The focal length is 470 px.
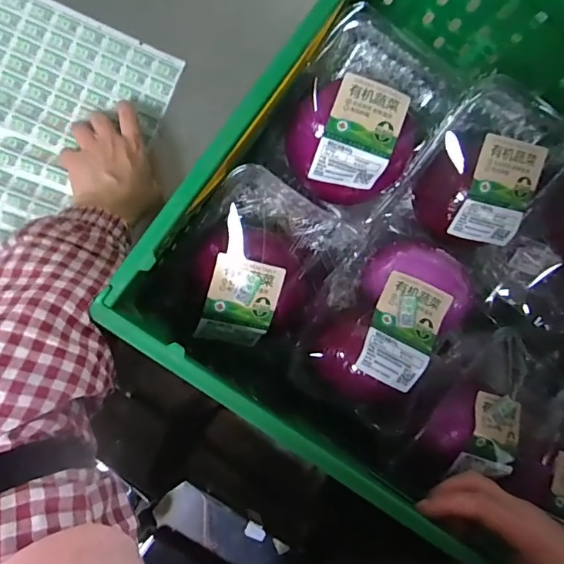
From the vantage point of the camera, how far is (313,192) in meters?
0.421

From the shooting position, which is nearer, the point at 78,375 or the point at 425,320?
the point at 78,375

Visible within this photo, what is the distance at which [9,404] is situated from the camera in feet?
0.786

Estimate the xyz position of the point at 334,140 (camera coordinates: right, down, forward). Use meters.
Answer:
(0.040, -0.110, 0.362)

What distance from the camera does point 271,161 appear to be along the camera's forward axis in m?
0.468

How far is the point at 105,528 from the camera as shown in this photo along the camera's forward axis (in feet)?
0.758

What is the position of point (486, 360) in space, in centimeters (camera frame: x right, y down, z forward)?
(19.9, 7.7, 45.5)

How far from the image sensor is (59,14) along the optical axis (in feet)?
1.661

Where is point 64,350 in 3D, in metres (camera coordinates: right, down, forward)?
(-0.127, 0.040, 0.272)

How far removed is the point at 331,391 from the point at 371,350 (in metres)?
0.068

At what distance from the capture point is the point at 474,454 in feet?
1.275

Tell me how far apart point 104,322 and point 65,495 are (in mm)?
106

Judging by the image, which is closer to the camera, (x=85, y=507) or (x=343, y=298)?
(x=85, y=507)

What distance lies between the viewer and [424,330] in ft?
1.251

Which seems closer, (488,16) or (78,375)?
(78,375)

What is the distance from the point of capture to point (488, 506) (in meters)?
0.321

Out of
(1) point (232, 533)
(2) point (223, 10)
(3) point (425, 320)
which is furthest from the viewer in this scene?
(2) point (223, 10)

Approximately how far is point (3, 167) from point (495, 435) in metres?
0.545

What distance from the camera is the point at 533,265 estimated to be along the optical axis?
50.0cm

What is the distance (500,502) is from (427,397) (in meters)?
0.103

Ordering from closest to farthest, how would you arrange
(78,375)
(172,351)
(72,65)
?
1. (78,375)
2. (172,351)
3. (72,65)

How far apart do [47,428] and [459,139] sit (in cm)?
40.1

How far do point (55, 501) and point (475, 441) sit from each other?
1.032ft
